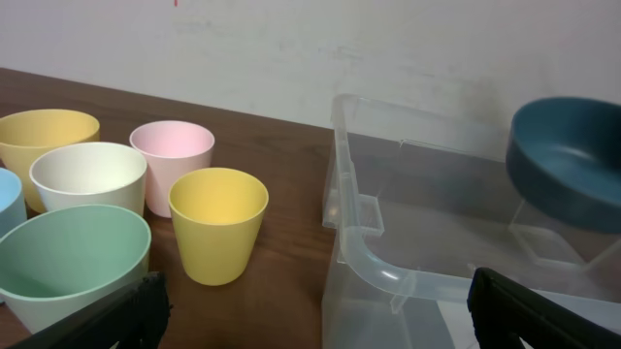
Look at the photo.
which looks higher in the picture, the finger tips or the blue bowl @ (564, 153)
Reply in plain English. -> The blue bowl @ (564, 153) is higher in the picture.
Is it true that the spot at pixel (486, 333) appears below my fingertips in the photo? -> Yes.
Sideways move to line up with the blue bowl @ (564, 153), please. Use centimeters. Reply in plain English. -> The lateral move that lines the hand up with the blue bowl @ (564, 153) is 28.0 cm right.
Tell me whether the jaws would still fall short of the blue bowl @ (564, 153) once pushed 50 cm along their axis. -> No.
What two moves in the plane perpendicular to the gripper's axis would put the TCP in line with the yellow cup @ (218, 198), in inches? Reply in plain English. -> The sideways and vertical offset from the gripper's axis to the yellow cup @ (218, 198) is 3.4 in left and 3.0 in down.
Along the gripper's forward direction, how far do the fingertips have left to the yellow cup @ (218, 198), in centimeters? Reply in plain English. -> For the fingertips to be even with the yellow cup @ (218, 198), the arm must advance 18.3 cm.
